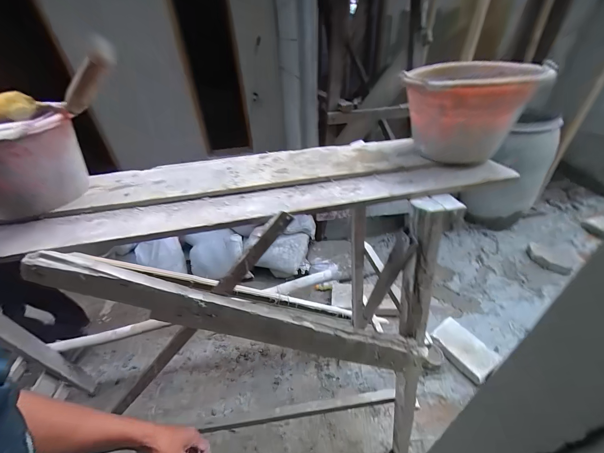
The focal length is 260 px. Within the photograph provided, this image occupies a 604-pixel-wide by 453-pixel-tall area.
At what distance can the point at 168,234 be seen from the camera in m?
0.47

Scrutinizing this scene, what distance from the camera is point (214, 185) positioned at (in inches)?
22.27

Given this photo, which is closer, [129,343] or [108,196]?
[108,196]

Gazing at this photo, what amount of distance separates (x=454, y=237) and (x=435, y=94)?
192.8 centimetres

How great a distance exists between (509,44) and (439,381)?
7.814 ft

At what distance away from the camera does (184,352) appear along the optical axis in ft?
5.17

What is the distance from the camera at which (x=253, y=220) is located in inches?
19.00

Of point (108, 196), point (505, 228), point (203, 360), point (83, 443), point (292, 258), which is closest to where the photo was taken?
point (83, 443)

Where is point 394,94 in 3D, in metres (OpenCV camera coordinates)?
(0.561, -0.798, 1.596)

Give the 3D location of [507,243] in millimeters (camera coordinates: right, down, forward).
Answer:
(1596, 135, 2048)

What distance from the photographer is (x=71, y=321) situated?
5.343 feet

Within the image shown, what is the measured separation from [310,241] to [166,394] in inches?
51.54

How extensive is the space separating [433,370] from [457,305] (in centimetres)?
53.2

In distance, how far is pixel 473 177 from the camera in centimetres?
50.9

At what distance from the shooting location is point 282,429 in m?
1.28

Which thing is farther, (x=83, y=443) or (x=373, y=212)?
(x=373, y=212)

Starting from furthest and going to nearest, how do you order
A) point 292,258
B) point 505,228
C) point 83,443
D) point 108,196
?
point 505,228 > point 292,258 > point 108,196 > point 83,443

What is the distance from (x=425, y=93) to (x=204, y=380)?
1662 mm

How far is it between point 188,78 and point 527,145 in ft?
7.23

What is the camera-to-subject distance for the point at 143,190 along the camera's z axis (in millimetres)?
561

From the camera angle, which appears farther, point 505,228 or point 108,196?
point 505,228

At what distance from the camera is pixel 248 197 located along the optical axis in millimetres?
539

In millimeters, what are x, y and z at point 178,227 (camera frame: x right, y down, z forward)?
(-223, 2, 476)
